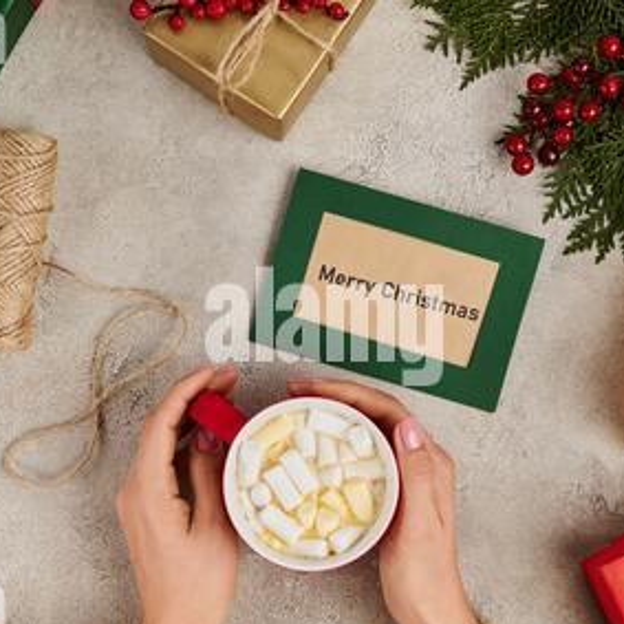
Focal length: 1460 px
physical length of the green greeting card:
5.6 inches
the green greeting card depth value:
32.2 inches
